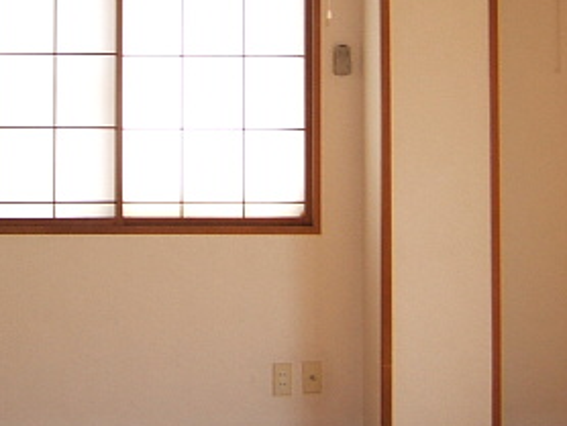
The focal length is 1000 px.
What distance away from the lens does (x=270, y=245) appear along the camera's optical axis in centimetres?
450

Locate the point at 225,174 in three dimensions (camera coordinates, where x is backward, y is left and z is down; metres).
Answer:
(-4.54, 0.26, -0.18)

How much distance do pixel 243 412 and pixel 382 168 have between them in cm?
125

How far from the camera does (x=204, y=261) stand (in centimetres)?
446

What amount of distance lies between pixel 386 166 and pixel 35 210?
1543 millimetres

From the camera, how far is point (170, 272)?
443 cm

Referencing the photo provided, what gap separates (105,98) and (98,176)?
35 centimetres

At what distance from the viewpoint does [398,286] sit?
4.29m

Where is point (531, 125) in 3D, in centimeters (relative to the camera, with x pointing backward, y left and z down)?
(-473, -112, -41)

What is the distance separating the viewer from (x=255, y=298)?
4517 millimetres

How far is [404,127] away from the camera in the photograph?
14.0 feet

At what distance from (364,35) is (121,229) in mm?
1384

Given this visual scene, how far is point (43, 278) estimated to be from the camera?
4.33 meters

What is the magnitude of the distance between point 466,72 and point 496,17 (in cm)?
27

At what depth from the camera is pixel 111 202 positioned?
14.5ft

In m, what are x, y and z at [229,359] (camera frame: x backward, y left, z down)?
(-4.51, 0.25, 0.65)

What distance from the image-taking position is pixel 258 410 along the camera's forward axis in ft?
14.9

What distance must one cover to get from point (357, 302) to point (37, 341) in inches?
56.3
